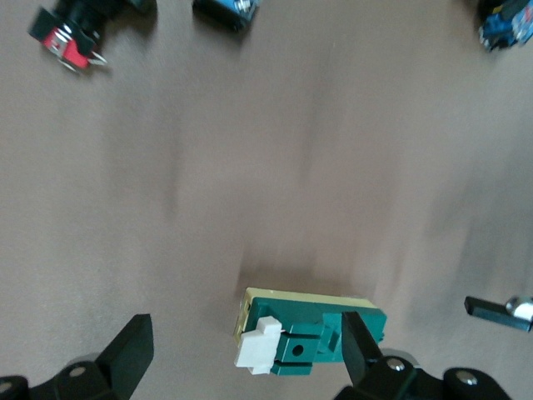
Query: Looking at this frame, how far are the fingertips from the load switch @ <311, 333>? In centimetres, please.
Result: 8.3 centimeters
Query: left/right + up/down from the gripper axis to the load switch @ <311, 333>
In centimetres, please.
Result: right by 4.2 centimeters; down by 4.1 centimeters
